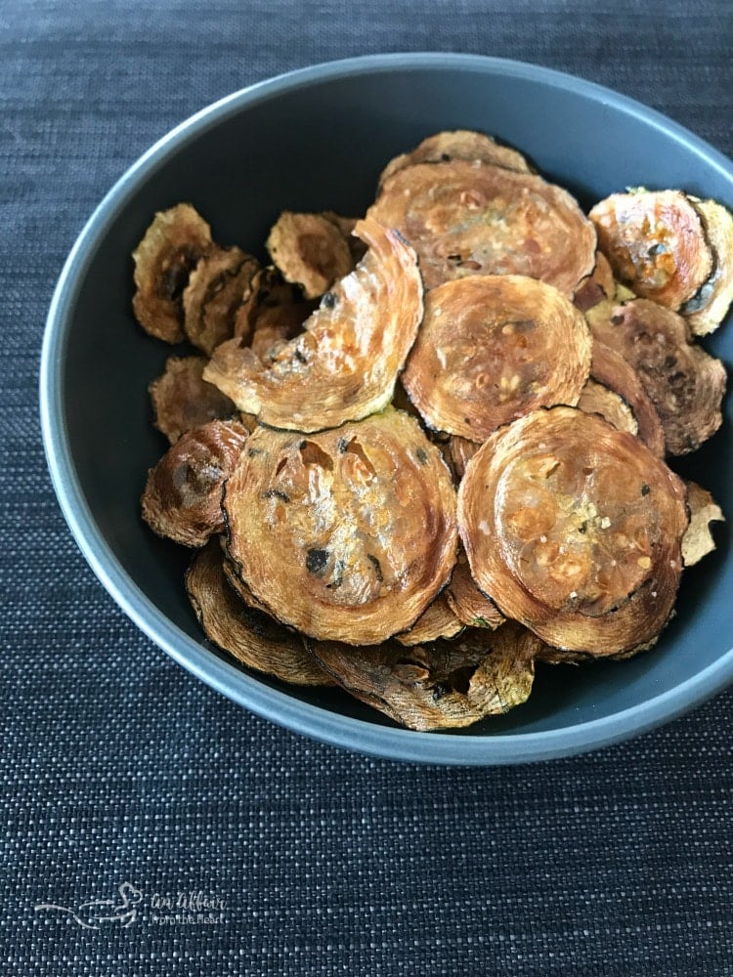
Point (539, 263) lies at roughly 24.3 centimeters from the camera.
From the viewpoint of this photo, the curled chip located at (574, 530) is 21.9 centimeters away.
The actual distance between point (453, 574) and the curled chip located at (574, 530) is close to 2.4 centimeters.
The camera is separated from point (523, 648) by 22.0 centimeters.
